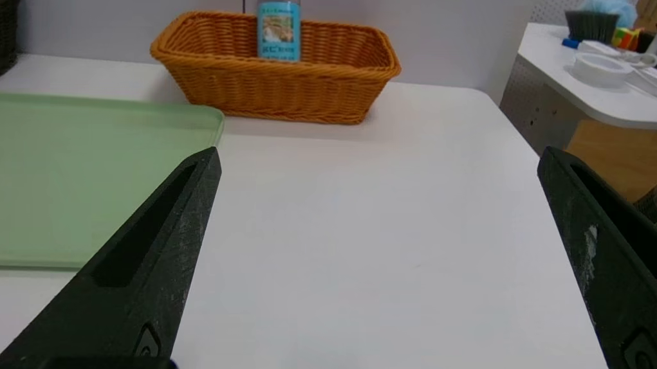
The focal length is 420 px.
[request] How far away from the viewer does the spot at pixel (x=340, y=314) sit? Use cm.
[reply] 31.2 centimetres
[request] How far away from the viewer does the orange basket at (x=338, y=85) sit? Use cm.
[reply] 49.2 centimetres
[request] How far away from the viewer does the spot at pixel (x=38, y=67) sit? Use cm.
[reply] 61.0 centimetres
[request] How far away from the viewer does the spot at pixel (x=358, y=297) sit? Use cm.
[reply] 32.4 centimetres
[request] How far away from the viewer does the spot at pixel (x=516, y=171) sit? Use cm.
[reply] 49.6 centimetres
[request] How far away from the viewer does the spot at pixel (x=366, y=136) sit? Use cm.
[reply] 53.3 centimetres
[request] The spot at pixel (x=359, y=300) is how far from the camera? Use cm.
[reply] 32.3 centimetres
